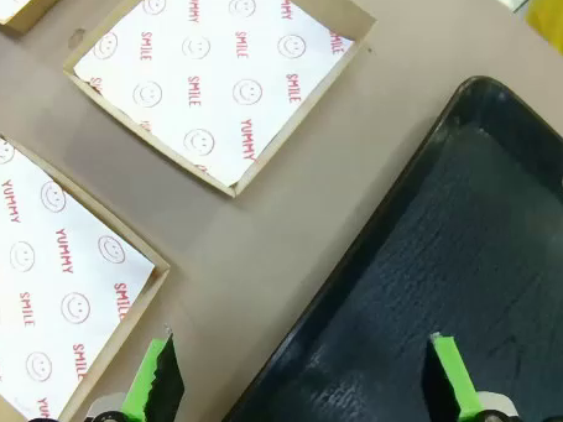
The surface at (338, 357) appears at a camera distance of 24.0 cm.
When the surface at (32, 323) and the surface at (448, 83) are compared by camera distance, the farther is the surface at (448, 83).
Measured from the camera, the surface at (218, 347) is 24.1 cm away.
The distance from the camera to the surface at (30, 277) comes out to 23.6 cm.
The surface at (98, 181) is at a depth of 25.2 cm.
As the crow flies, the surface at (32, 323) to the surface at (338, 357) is 17.9 cm.
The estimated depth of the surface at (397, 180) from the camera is 24.5 cm.
